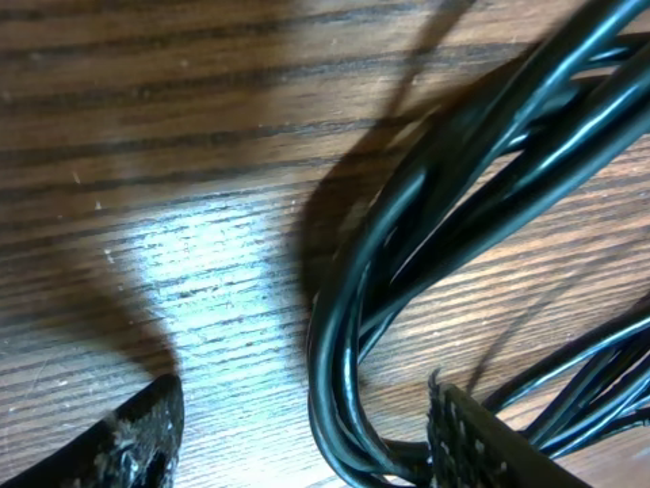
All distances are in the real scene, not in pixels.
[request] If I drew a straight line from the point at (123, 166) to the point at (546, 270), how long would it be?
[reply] My estimate is 102 millimetres.
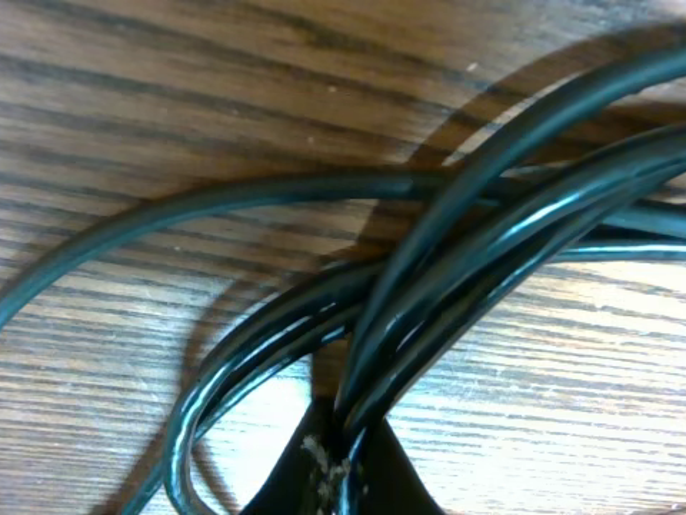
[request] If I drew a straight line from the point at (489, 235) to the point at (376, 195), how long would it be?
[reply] My estimate is 17 millimetres.
